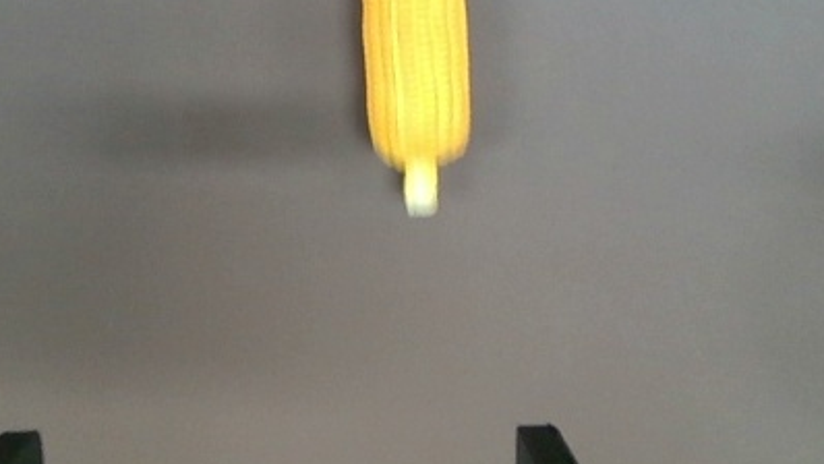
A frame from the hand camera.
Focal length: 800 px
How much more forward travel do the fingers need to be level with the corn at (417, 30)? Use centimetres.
Around 21.0cm to go.
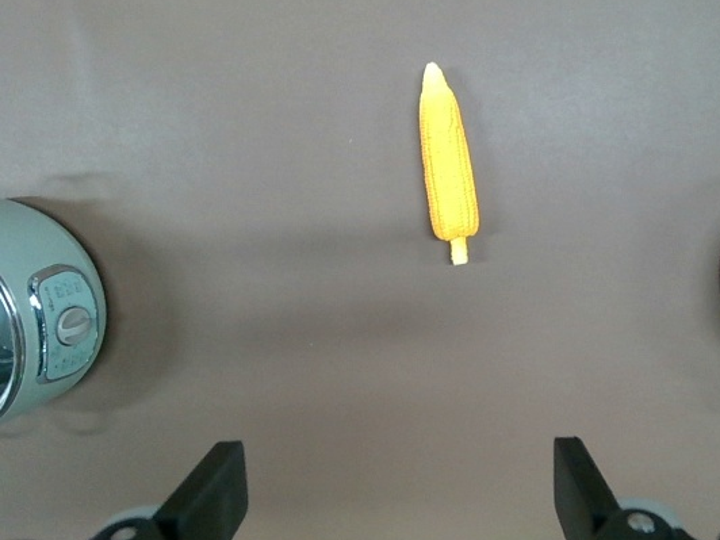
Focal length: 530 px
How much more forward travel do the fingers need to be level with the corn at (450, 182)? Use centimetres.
Around 37.7cm to go.
